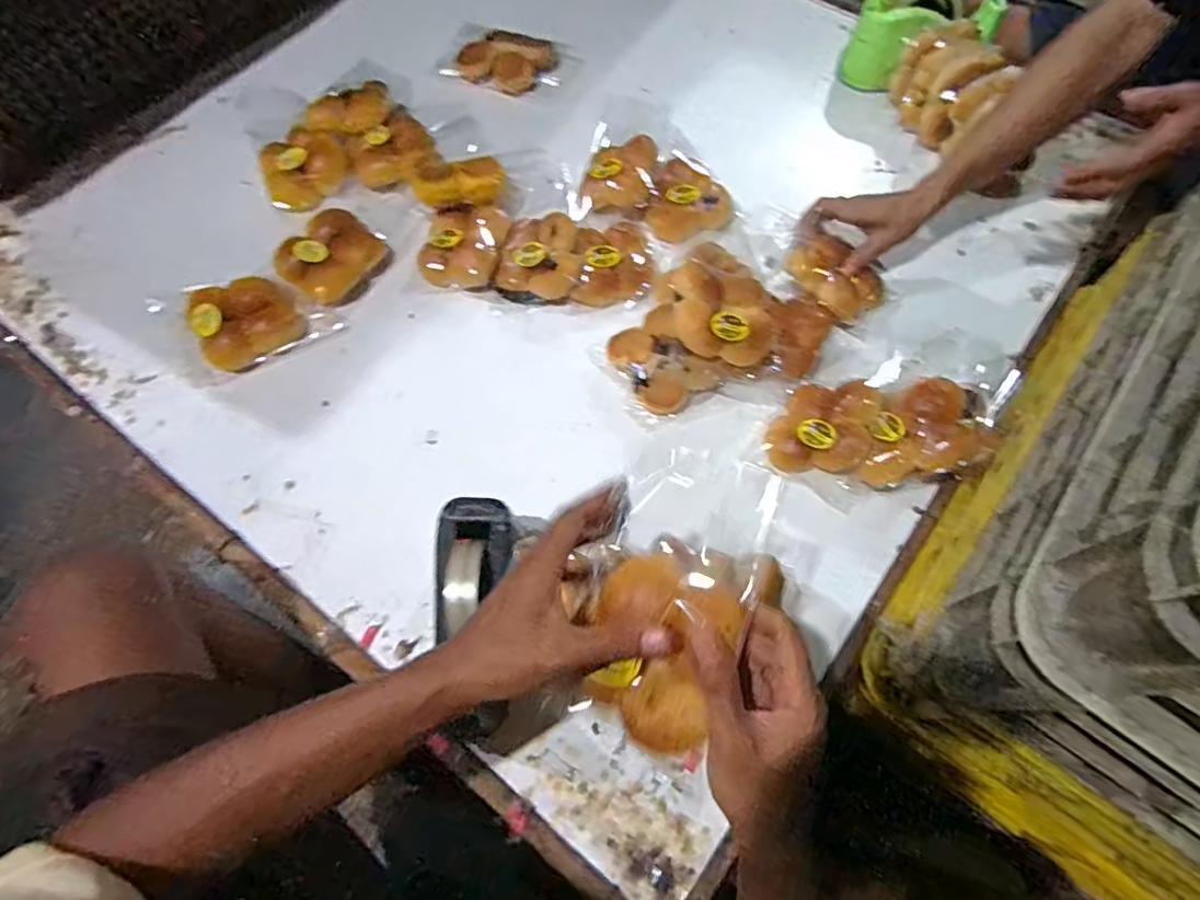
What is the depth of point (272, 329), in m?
0.727
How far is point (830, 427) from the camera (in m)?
0.666
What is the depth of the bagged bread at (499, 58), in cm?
94.9
